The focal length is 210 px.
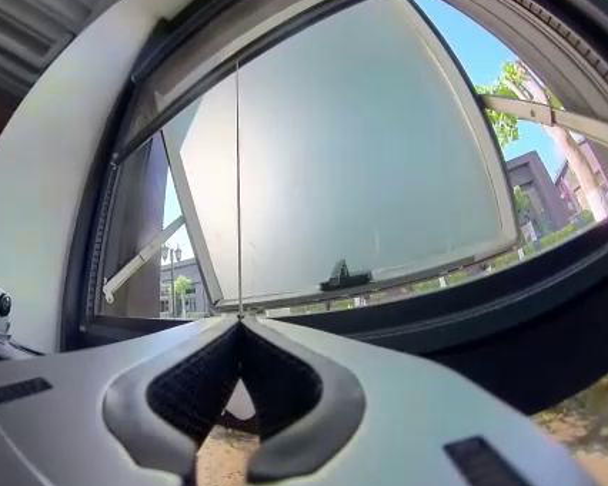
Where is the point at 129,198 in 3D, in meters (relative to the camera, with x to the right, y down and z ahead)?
(-0.425, -0.100, 0.409)

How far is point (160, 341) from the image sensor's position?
2.81 inches

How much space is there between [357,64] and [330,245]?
1.419 ft

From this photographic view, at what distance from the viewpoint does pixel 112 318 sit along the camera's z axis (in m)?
0.256

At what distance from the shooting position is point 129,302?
0.386 meters

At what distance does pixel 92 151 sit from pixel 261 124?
476 millimetres

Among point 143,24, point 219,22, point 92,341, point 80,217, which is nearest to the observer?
point 92,341

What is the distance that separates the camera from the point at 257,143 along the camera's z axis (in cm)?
50.8

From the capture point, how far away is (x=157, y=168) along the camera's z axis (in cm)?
54.1

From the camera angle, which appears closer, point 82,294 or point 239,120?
point 82,294

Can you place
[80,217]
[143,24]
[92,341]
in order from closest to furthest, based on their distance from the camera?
[92,341], [80,217], [143,24]

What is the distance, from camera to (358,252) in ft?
1.655

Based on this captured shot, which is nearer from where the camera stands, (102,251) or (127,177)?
(102,251)

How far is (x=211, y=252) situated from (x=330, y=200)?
37.3cm

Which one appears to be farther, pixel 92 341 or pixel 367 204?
pixel 367 204

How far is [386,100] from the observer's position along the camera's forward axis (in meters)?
0.424

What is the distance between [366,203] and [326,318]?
0.369 meters

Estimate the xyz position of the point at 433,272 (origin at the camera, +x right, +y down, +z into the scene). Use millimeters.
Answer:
(272, 67, 452)

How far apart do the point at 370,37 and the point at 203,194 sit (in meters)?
0.618

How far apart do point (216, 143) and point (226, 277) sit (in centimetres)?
39.8

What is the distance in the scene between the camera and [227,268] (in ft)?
1.967

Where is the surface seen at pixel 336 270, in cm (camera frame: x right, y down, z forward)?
(7.5, 6.3, 52.0)

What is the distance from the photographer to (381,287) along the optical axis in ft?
1.571
